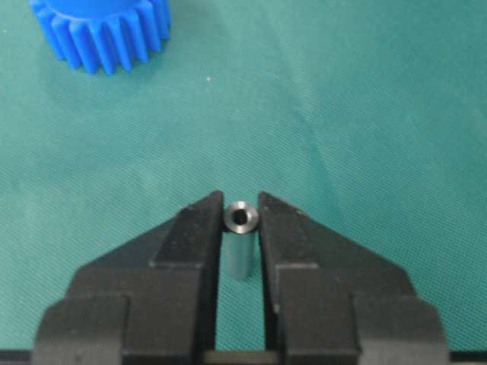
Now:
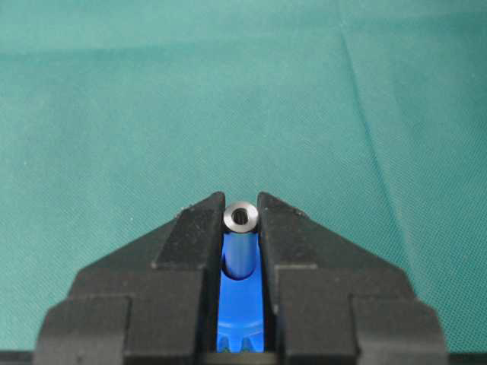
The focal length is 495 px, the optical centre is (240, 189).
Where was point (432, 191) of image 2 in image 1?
out of view
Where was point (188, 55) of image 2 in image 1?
out of view
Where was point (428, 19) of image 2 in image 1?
out of view
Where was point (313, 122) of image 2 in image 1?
out of view
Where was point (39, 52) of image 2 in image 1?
out of view
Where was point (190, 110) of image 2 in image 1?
out of view
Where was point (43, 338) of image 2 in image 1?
on the gripper
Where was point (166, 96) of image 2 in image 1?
out of view
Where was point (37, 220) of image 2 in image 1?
out of view
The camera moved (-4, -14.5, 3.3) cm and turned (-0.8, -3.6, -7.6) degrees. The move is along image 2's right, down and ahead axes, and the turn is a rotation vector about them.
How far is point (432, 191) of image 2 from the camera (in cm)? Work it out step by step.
Match in image 1: out of view, so can't triangulate
Depth ≈ 25.6 cm
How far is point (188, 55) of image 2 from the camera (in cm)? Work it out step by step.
Match in image 1: out of view, so can't triangulate
Depth ≈ 29.6 cm
